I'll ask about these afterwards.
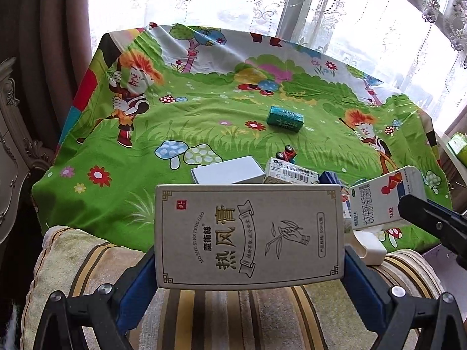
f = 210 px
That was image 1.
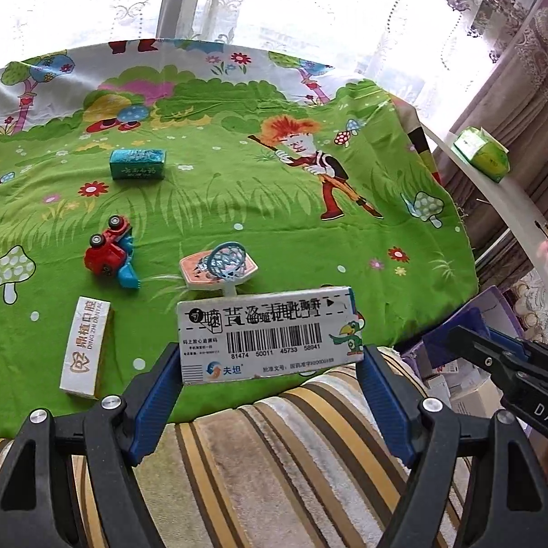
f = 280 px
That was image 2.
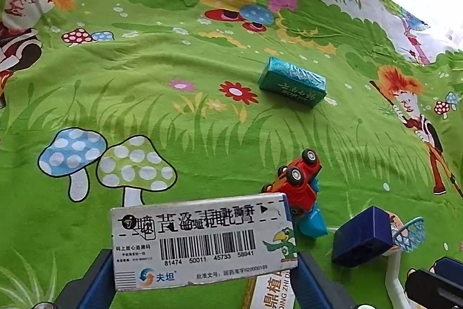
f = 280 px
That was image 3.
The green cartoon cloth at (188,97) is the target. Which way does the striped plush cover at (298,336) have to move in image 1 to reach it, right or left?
Left.
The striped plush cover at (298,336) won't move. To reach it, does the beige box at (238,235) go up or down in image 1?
Down.
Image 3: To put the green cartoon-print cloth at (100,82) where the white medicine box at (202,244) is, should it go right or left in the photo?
Right.
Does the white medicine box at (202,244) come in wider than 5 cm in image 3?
No.
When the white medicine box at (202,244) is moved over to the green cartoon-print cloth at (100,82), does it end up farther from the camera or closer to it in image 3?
Farther.
